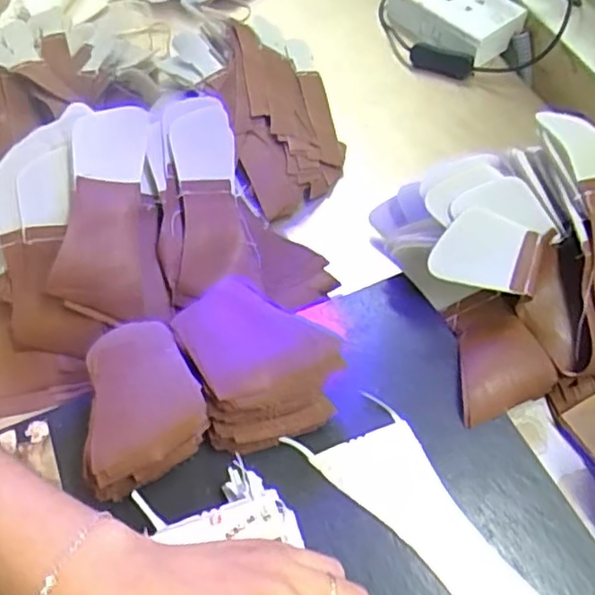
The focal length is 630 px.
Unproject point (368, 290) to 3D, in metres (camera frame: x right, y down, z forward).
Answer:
(0.051, -0.005, 0.449)

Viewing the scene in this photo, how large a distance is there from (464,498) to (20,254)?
1.065ft

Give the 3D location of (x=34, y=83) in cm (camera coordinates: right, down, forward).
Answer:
(-23.1, -18.8, 55.1)

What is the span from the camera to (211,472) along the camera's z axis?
0.379 meters

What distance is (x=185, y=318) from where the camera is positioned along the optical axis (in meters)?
0.380

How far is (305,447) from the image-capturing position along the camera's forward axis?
381 millimetres

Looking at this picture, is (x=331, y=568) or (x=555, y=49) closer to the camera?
(x=331, y=568)

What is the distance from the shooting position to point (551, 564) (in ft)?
1.125

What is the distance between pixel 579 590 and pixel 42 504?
0.277 meters

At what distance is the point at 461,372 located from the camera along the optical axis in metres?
0.410

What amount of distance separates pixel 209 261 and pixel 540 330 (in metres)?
0.229

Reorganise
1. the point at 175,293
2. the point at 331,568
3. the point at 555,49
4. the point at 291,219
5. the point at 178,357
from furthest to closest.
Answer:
the point at 555,49
the point at 291,219
the point at 175,293
the point at 178,357
the point at 331,568

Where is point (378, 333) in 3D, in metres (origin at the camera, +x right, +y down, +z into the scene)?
(0.056, 0.025, 0.431)

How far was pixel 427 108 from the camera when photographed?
1.921ft

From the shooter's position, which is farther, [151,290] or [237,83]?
[237,83]

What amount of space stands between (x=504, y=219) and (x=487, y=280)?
0.135 ft

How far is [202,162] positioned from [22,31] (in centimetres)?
28.4

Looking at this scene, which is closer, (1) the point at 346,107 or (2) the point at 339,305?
(2) the point at 339,305

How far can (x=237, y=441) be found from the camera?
14.35 inches

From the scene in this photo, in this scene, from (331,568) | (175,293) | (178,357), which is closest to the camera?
(331,568)

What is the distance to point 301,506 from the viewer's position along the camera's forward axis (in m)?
0.362

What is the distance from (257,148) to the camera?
50.6 centimetres

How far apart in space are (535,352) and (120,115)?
0.319 metres
